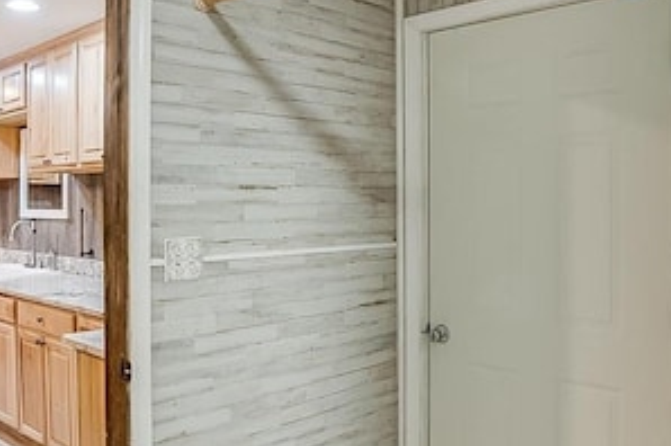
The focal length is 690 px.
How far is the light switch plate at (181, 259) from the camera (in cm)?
205.5
